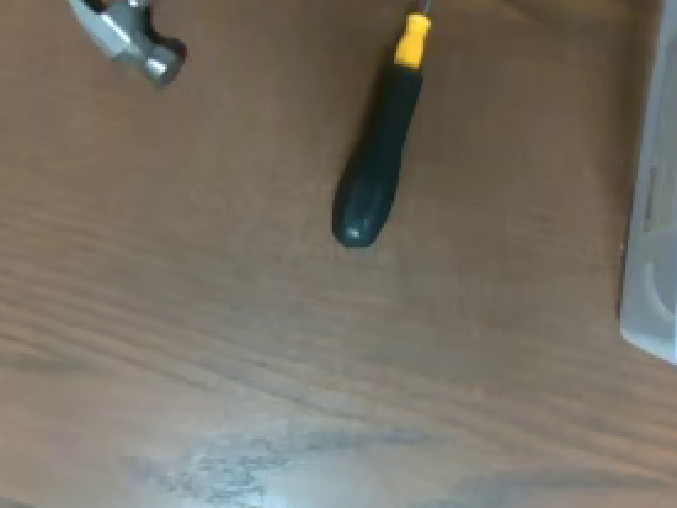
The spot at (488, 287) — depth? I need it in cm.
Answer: 33.7 centimetres
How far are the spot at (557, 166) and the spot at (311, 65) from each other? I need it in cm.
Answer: 11.3 centimetres
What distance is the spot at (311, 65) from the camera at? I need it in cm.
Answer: 34.4 centimetres
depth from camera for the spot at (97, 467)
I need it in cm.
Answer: 33.8 centimetres
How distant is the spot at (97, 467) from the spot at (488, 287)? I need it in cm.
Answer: 18.2 centimetres
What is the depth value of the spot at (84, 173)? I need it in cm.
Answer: 34.4 centimetres
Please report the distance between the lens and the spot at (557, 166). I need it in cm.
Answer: 33.9 centimetres
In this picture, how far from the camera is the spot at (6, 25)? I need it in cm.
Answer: 34.8 centimetres
